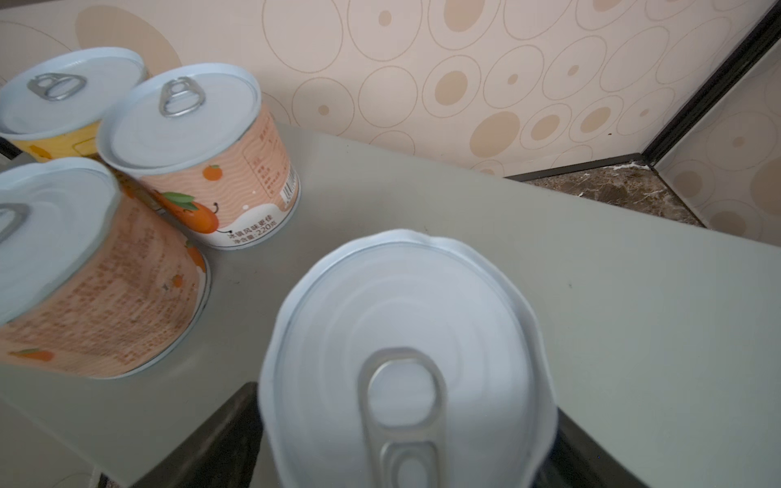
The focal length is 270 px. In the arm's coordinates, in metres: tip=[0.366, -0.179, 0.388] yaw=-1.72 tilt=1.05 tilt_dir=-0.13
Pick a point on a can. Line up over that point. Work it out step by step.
Can: pixel (104, 277)
Where the gripper would land: (384, 402)
Offset right in the picture: about -0.102 m
Offset up in the picture: about 0.038 m
Picture right, in the arm's axes = (cos(yaw), sin(yaw)) = (cos(-1.72), sin(-1.72)) = (-0.149, -0.989)
Picture up, in the arm's axes = (-sin(yaw), cos(yaw)) = (0.989, -0.149)
Move = offset right * picture right + offset up * picture up = -0.102 * (-0.149, -0.989) + 0.038 * (0.989, -0.149) = (0.053, 0.095) m
Target = tip + move = (0.366, -0.179) + (0.053, 0.095) = (0.419, -0.084) m
Length of the move = sqrt(0.053^2 + 0.095^2) = 0.109 m
Already lined up (within 0.02 m)? 0.109 >= 0.02, so no
